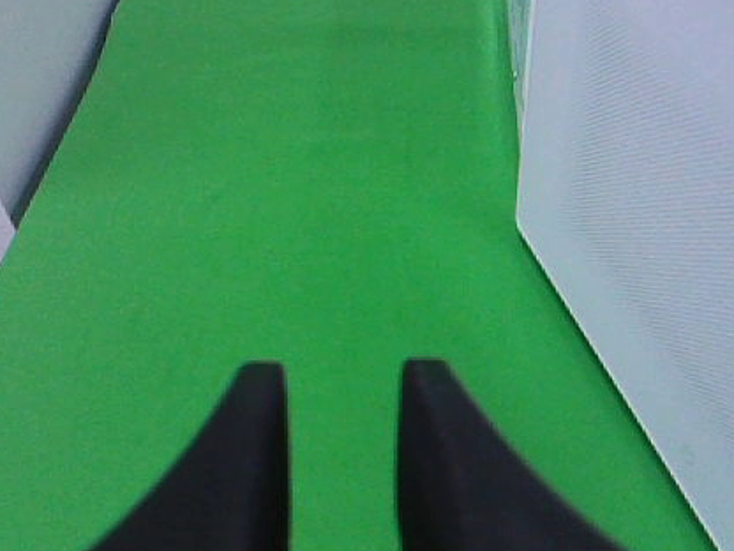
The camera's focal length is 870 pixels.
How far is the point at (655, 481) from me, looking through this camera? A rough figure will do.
0.43 meters

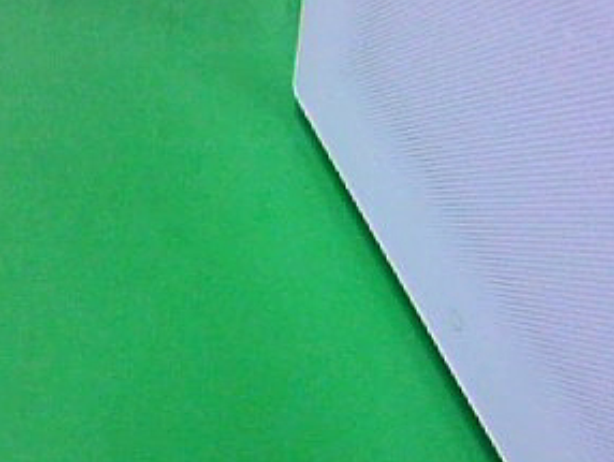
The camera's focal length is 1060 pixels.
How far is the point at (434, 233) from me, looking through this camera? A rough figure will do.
0.43 meters

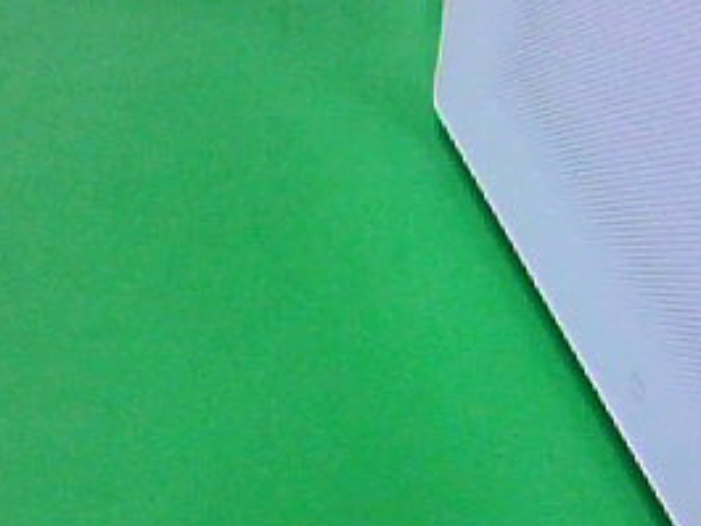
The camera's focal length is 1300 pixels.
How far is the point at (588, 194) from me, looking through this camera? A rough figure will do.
0.43 meters

